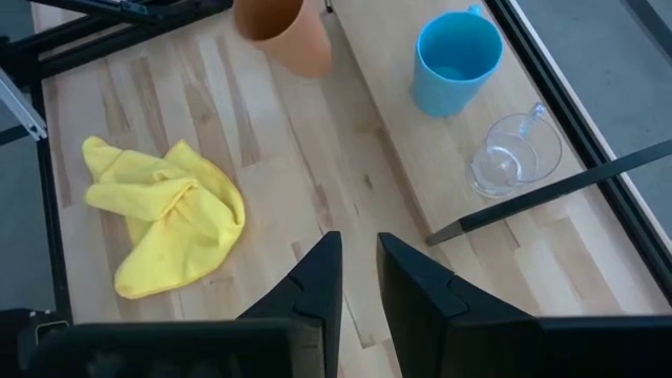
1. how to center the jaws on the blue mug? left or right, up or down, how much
Correction is 14.2 centimeters right and 5.5 centimeters up.
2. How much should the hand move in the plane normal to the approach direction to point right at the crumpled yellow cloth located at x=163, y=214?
Go 24.2 centimeters left and 14.0 centimeters down.
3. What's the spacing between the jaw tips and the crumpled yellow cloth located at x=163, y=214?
Looks like 42.9 centimeters.
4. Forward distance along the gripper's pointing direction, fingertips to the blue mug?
The blue mug is 36.4 centimeters ahead.
